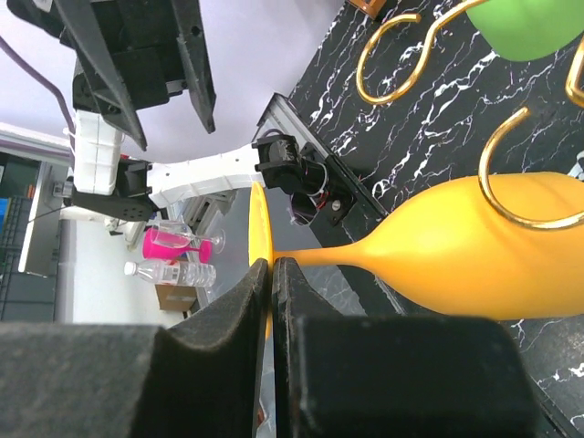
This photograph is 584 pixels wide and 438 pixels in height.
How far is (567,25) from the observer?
0.845 ft

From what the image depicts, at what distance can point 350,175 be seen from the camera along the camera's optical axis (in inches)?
25.49

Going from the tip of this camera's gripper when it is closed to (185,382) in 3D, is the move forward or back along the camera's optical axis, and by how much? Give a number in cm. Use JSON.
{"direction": "back", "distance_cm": 10.1}

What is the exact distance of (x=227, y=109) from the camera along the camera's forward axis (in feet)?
2.81

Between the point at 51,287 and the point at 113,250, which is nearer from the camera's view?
the point at 51,287

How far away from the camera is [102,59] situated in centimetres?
26.1

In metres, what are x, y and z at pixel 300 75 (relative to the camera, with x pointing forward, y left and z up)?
(0.856, -0.019, 0.352)

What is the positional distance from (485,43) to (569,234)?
1.397 ft

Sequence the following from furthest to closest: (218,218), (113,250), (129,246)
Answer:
(113,250) → (129,246) → (218,218)

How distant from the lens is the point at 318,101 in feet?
2.45

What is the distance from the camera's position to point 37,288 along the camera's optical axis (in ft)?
7.32

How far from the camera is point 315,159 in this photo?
71.5 centimetres

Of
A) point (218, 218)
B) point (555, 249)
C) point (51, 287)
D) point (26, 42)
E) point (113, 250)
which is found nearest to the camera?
point (555, 249)

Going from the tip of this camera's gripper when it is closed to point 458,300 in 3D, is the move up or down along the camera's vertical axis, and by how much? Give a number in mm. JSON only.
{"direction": "down", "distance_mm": 21}

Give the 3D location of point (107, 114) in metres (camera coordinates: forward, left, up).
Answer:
(0.305, 0.159, 0.092)

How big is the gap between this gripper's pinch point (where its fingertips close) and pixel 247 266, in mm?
721

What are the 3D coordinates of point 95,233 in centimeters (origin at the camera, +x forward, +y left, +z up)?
(281.5, 155.8, -8.5)

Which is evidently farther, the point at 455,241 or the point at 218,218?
the point at 218,218

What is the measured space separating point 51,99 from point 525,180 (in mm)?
829

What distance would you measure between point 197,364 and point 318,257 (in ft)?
0.42

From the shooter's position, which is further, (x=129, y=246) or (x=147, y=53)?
(x=129, y=246)

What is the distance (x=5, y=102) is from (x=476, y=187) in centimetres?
84.5

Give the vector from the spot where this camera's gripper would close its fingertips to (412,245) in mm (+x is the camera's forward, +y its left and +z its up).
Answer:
(21, -65, 6)

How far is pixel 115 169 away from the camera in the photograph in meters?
0.52

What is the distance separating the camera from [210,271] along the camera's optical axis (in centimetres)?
97.8

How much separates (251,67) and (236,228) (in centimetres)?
39.1

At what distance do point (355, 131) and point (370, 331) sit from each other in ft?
2.11
